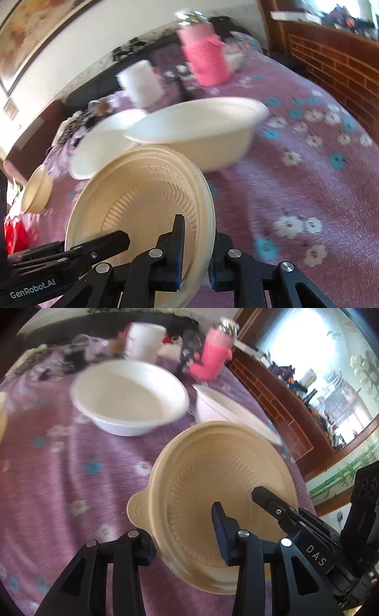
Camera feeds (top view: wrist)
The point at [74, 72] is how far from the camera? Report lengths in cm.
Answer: ~139.4 centimetres
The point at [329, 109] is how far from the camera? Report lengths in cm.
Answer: ~18.7 centimetres
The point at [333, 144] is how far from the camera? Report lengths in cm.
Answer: ~15.3 centimetres
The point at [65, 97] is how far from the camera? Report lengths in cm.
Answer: ~154.0 centimetres
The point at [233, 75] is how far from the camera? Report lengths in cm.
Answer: ~36.6 centimetres
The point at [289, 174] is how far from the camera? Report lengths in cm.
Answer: ~15.5 centimetres
